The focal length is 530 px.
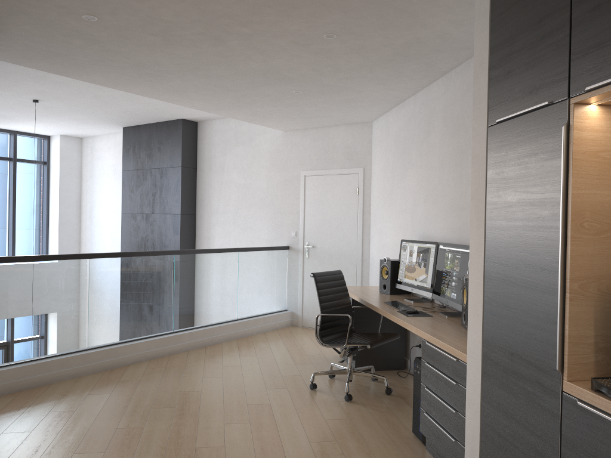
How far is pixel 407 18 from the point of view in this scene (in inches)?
129

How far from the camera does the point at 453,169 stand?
4289 mm

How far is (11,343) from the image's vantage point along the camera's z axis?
4351mm

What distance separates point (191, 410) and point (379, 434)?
4.60ft

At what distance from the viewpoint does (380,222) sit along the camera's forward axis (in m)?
6.18

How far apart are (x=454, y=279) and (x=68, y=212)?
8.43m

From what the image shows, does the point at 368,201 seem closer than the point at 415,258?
No

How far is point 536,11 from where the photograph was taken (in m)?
2.18

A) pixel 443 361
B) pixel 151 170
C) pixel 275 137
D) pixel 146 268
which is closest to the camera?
pixel 443 361

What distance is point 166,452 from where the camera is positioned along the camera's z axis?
3222 mm

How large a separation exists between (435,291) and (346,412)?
119 centimetres

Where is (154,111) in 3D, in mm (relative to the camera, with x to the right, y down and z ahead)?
(-2188, -1705, 7654)

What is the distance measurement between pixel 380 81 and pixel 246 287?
3169mm

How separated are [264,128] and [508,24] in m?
5.45

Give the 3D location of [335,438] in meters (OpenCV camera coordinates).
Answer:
(0.20, 1.38, 3.50)

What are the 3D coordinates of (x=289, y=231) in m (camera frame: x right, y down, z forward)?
(-0.22, 0.04, 7.34)

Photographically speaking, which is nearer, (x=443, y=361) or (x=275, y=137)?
(x=443, y=361)

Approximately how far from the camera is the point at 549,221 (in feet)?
6.78

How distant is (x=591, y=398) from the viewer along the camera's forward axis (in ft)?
5.99

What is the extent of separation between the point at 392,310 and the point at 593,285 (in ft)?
7.37

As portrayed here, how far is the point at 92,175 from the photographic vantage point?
33.1 feet

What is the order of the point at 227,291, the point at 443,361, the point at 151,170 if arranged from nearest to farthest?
1. the point at 443,361
2. the point at 227,291
3. the point at 151,170

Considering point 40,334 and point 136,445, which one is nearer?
point 136,445
